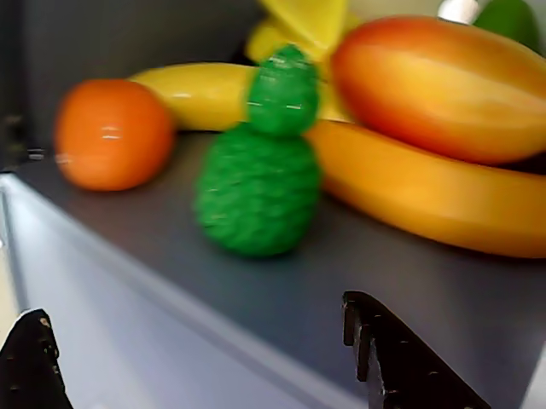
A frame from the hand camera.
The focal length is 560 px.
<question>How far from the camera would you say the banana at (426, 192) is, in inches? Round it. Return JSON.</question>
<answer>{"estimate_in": 8}</answer>
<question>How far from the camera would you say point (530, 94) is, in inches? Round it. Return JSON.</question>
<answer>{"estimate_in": 7}</answer>
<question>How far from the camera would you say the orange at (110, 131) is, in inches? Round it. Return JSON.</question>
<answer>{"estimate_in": 9}</answer>
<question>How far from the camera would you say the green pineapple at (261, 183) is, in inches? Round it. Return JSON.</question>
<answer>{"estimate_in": 7}</answer>
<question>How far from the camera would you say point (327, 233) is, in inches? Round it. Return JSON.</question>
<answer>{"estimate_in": 8}</answer>
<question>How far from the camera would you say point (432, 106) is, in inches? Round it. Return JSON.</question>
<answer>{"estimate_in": 8}</answer>
